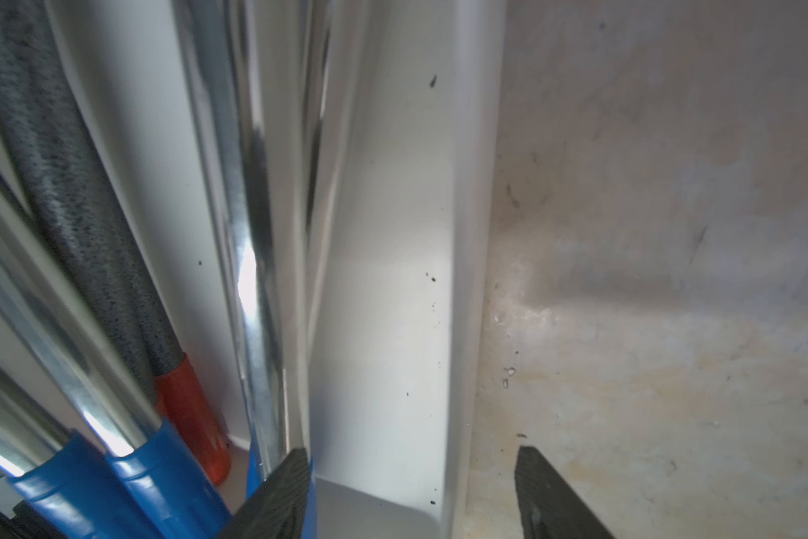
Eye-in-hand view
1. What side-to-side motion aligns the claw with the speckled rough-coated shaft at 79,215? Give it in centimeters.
Left by 14.3 centimetres
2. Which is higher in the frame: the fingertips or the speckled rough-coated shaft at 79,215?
The speckled rough-coated shaft at 79,215
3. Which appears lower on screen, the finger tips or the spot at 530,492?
The spot at 530,492
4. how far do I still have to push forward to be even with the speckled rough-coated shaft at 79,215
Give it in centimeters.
6.6 centimetres
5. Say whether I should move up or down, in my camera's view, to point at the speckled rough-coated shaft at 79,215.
Up
